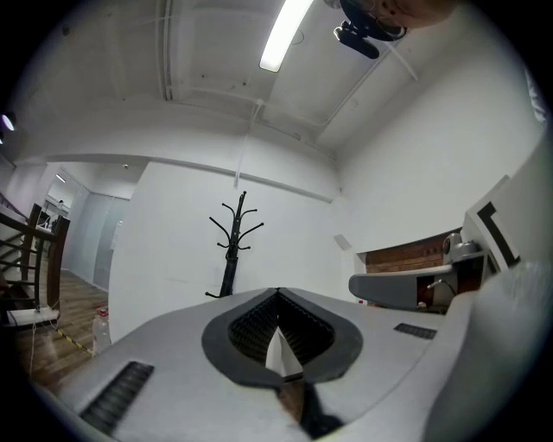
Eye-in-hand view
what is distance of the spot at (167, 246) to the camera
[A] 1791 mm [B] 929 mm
[B]
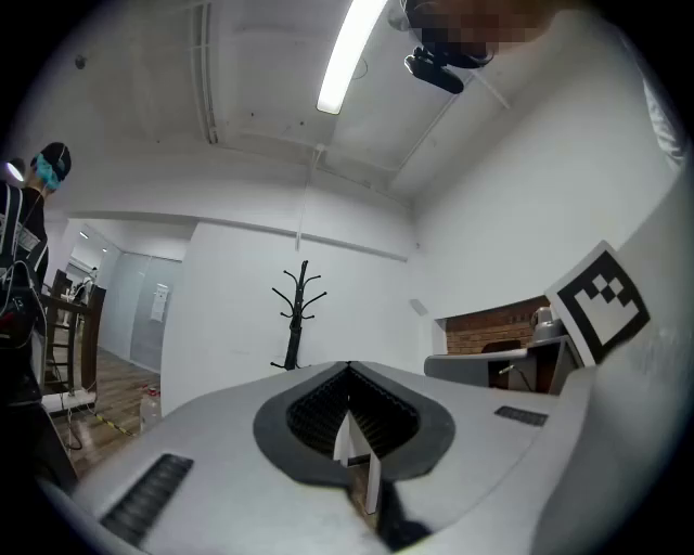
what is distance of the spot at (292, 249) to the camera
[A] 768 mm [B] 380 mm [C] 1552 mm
[C]
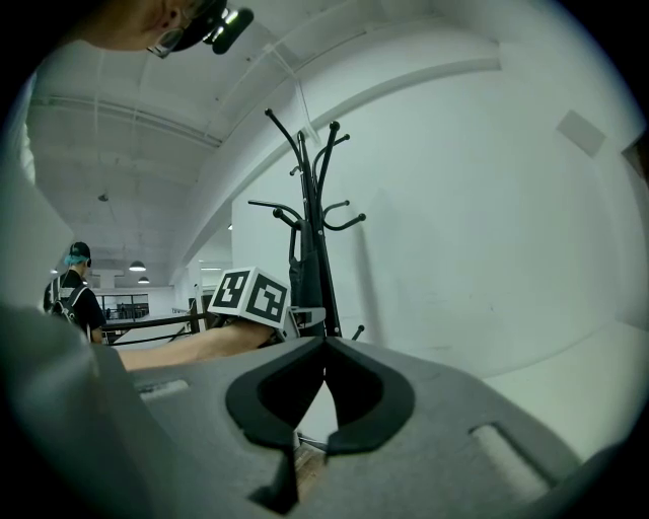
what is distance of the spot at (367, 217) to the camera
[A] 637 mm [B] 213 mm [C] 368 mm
[A]
